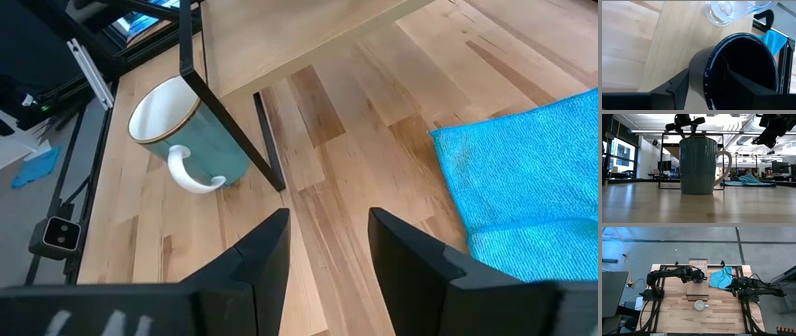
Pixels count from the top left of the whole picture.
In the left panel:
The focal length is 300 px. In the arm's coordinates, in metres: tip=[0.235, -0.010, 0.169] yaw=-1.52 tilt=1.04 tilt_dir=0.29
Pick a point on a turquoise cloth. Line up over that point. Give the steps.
Turquoise cloth: pixel (523, 177)
Going straight down, the gripper lands at: (400, 313)
Gap right in the image ≈ 0.123 m
Gap up in the image ≈ 0.100 m
Image right, in the arm's axes = (cos(yaw), sin(yaw)) = (cos(-1.52), sin(-1.52)) = (0.051, -0.999)
Image up, in the arm's axes = (-sin(yaw), cos(yaw)) = (0.999, 0.051)
Move = gap right × image right + gap up × image up = 0.123 × (0.051, -0.999) + 0.100 × (0.999, 0.051) = (0.106, -0.118) m
Target = tip + move = (0.235, -0.010) + (0.106, -0.118) = (0.341, -0.128) m
Length of the move = √(0.106² + (-0.118)²) = 0.159 m
Lined up to begin with (within 0.02 m)? 0.159 ≥ 0.02, so no
